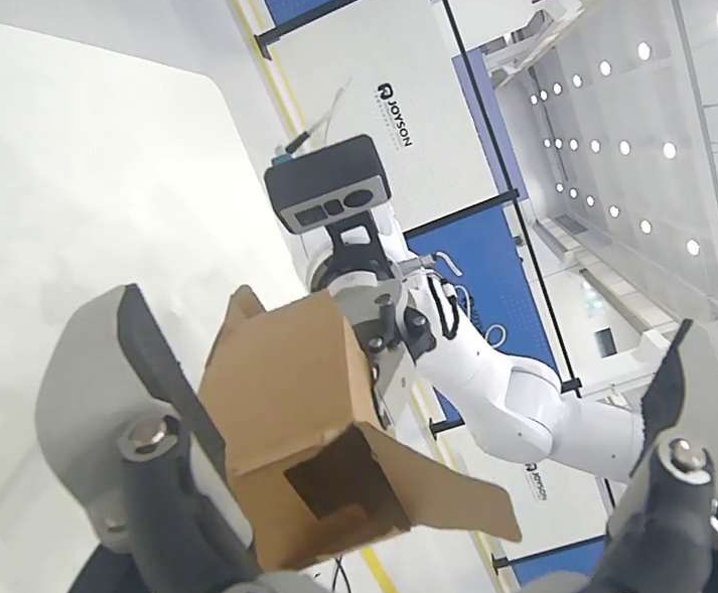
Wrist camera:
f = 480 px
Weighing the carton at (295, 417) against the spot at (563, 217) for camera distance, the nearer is the carton at (295, 417).
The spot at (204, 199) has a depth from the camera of 589 millimetres.
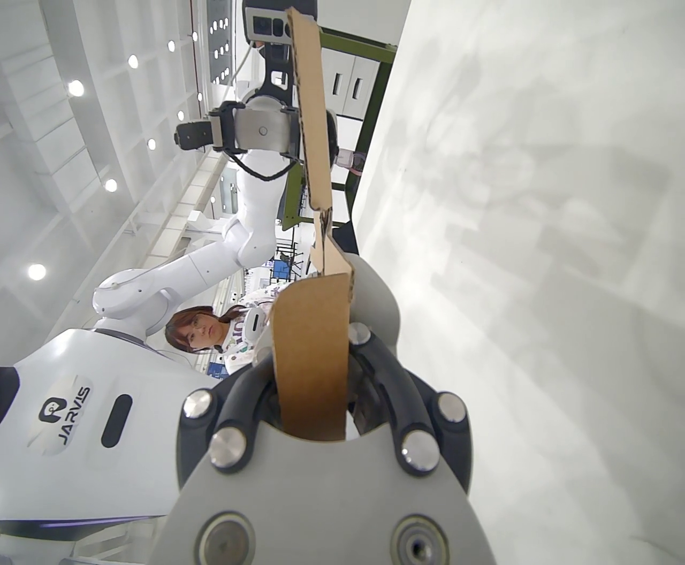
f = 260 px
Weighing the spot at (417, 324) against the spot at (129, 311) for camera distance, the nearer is the spot at (417, 324).
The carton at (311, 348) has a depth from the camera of 76 millimetres.
